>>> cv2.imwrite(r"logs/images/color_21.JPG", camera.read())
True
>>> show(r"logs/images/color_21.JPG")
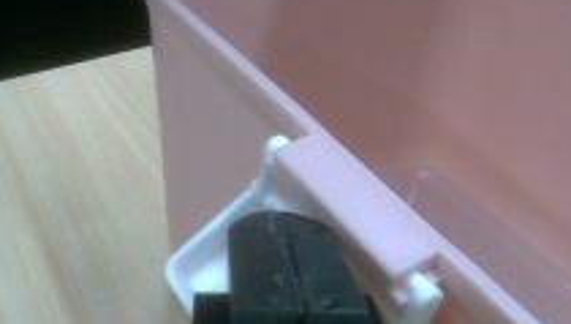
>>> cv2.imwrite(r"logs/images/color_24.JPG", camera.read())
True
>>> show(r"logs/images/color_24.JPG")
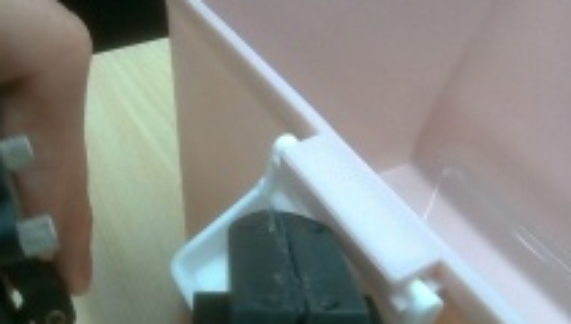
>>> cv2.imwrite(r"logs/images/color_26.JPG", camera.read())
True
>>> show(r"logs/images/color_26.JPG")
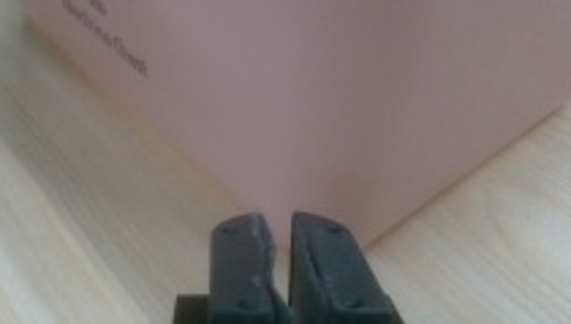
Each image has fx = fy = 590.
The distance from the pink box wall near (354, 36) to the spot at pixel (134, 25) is 3.3in.
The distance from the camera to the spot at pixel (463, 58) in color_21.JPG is 10.6in.
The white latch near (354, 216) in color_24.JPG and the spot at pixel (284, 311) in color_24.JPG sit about 0.8in from each other.
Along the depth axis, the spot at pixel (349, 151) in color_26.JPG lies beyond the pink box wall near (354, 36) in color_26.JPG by 0.9in.
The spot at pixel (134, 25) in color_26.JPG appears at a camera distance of 7.1in.
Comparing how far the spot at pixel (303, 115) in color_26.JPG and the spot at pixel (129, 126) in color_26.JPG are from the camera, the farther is the spot at pixel (129, 126) in color_26.JPG.
